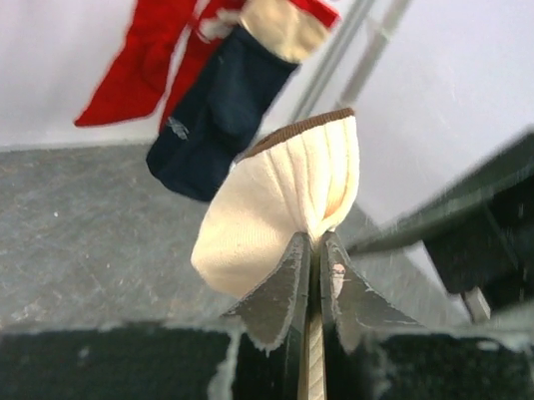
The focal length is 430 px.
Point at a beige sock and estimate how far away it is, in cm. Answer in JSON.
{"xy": [287, 193], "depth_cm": 14.9}
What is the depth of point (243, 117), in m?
0.400
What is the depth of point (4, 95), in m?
0.545
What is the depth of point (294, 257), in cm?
11.6
